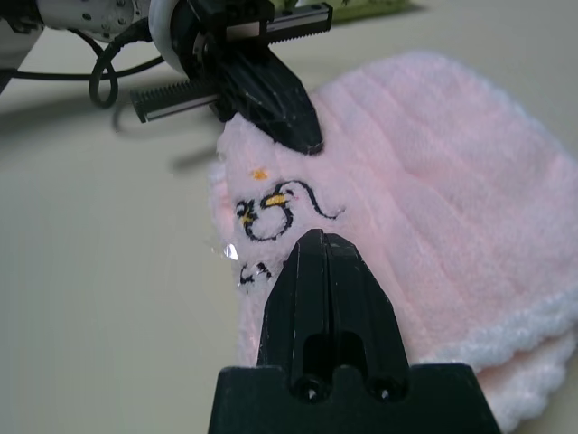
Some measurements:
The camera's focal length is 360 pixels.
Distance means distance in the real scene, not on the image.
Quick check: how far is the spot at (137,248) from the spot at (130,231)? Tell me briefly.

Approximately 1.3 cm.

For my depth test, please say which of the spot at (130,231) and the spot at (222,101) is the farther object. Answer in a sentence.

That would be the spot at (222,101).

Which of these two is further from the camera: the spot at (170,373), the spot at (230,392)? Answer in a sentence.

The spot at (170,373) sits farther back.

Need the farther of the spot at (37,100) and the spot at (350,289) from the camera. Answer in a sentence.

I think the spot at (37,100).

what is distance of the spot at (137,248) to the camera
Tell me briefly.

Estimated at 17.0 cm.

